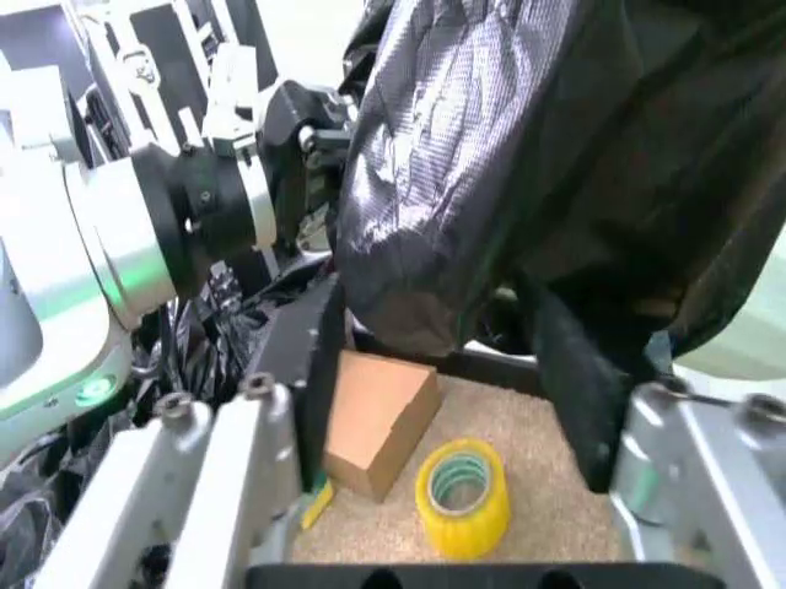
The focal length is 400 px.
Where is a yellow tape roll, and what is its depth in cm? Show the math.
Location: (464, 533)
Endpoints: (417, 507), (507, 491)
Span in the image = sqrt((507 - 417)**2 + (507 - 491)**2) = 91 px
Actual span ~ 11.8 cm
Depth = focal length * actual span / span in the image = 400 * 11.8 / 91 = 51.9 cm
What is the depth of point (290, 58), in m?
0.72
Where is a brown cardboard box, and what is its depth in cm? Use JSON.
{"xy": [386, 404], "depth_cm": 67.0}
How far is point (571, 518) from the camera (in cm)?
48.7
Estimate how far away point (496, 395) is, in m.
0.68
